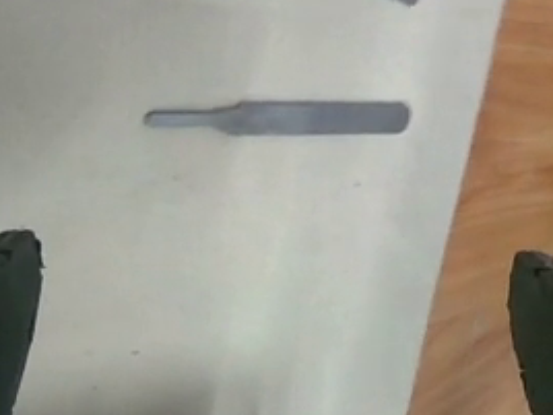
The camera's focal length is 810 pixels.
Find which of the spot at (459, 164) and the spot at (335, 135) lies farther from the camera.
the spot at (459, 164)

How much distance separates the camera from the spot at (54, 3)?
roughly 176 millimeters

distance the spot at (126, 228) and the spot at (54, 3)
roughly 64 millimeters

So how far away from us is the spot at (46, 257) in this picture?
roughly 197 millimeters

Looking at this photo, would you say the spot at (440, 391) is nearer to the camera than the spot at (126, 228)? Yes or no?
no

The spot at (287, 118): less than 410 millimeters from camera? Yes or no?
yes

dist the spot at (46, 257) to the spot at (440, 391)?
roughly 268 millimeters

